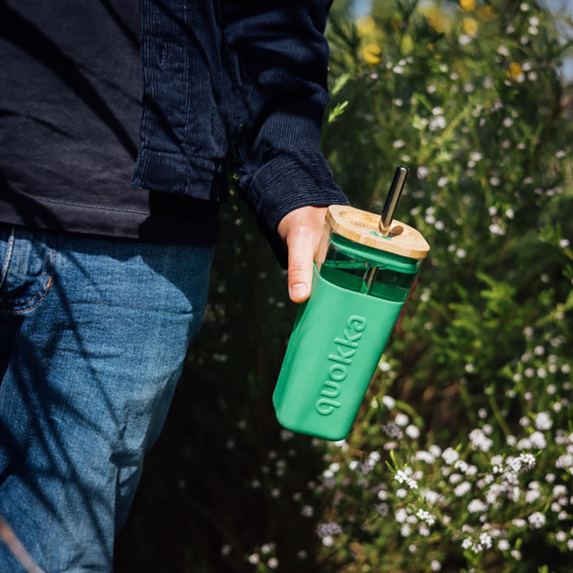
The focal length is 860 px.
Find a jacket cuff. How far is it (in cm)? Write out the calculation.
Location: (291, 192)
Edges: (260, 227), (323, 155)
Apparent span = √((323 − 260)² + (227 − 155)²) = 96 px
Physical span ≈ 8.1 cm
Depth = focal length × physical span ÷ apparent span = 860 × 8.1 ÷ 96 = 72.6 cm
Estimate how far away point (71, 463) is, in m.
0.72
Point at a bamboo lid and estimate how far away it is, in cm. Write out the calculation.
Location: (369, 229)
Edges: (327, 214), (429, 250)
Apparent span = √((429 − 327)² + (250 − 214)²) = 108 px
Physical span ≈ 8.0 cm
Depth = focal length × physical span ÷ apparent span = 860 × 8.0 ÷ 108 = 63.7 cm
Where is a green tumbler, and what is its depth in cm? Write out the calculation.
Location: (346, 315)
Edges: (305, 432), (401, 166)
Apparent span = √((401 − 305)² + (432 − 166)²) = 283 px
Physical span ≈ 21.7 cm
Depth = focal length × physical span ÷ apparent span = 860 × 21.7 ÷ 283 = 65.9 cm
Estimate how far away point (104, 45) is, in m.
0.68
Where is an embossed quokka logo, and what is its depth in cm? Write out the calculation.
Location: (340, 364)
Edges: (322, 414), (357, 317)
Apparent span = √((357 − 322)² + (414 − 317)²) = 103 px
Physical span ≈ 8.1 cm
Depth = focal length × physical span ÷ apparent span = 860 × 8.1 ÷ 103 = 67.6 cm
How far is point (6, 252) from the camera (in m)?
0.67
